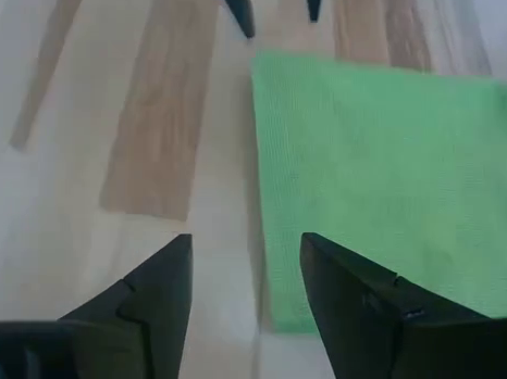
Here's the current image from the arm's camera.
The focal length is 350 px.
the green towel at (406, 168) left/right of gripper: right
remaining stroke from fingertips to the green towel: 12.7 cm
